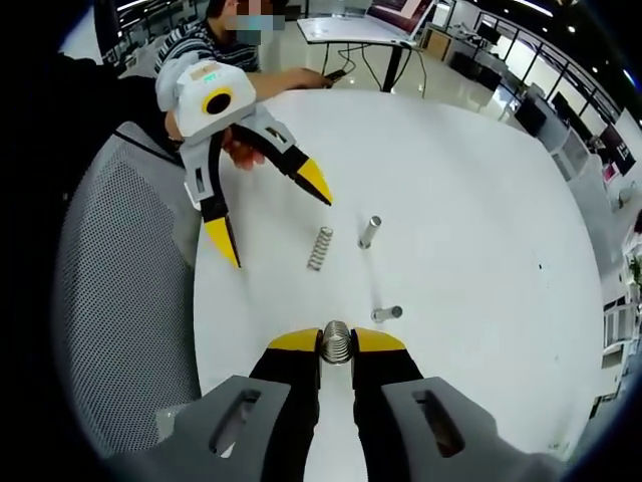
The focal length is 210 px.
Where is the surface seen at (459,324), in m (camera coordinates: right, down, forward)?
(0.168, 0.112, 0.217)

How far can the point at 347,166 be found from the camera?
31.3cm

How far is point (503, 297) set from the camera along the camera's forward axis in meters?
0.233

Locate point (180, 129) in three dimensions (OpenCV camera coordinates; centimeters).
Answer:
(-12.2, -8.9, 12.6)

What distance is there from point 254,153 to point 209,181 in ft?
0.233

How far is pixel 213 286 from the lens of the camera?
0.225 meters

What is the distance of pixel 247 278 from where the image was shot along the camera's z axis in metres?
0.232

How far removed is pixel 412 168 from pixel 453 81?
150.74 inches

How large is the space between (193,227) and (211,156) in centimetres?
13.9

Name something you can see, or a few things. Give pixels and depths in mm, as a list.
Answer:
- held spring [337,339]: 108 mm

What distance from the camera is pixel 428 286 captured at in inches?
9.38

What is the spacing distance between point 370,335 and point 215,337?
0.633ft

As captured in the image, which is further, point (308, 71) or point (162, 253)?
point (308, 71)

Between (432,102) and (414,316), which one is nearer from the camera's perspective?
(414,316)

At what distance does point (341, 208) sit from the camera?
0.914 feet

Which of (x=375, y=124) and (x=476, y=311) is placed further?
(x=375, y=124)

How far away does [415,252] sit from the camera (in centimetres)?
25.7

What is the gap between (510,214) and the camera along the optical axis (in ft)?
0.997
